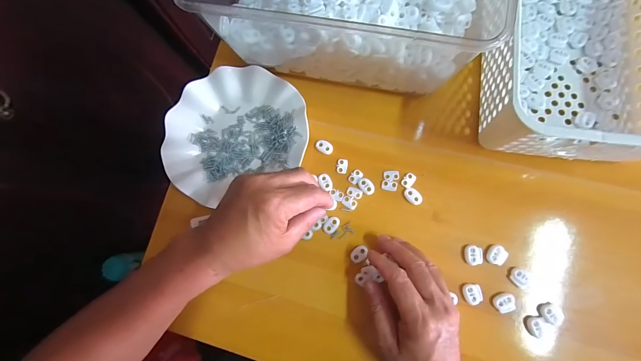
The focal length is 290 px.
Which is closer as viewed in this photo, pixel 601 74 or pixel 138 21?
pixel 601 74

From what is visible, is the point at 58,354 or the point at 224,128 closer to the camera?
the point at 58,354

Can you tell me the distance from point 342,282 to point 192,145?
10.27 inches

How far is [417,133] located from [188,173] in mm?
296

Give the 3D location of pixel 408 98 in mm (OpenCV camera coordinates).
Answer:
(114, -106, 377)

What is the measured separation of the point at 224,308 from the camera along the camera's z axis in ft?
1.099

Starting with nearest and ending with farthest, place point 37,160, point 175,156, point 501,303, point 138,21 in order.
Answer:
point 501,303 → point 175,156 → point 37,160 → point 138,21

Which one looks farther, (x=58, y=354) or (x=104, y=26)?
(x=104, y=26)

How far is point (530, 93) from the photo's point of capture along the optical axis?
356 millimetres

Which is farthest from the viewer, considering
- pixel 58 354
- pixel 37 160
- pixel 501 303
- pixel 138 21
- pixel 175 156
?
pixel 138 21

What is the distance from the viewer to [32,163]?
1.826 ft

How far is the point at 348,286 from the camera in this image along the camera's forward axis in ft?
1.131

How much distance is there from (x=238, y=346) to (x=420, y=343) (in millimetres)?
196

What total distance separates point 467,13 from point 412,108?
114mm

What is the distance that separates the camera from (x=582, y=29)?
14.33 inches

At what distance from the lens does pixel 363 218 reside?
0.356 meters

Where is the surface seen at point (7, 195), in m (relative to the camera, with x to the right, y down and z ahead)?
(-0.567, 0.026, 0.528)

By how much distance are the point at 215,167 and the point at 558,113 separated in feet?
1.408

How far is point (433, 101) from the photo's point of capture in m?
0.376

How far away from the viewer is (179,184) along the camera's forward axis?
36.3 centimetres

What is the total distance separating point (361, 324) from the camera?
332 mm

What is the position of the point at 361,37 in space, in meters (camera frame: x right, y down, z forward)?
(0.040, -0.142, 0.290)

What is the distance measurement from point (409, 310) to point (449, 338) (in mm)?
45
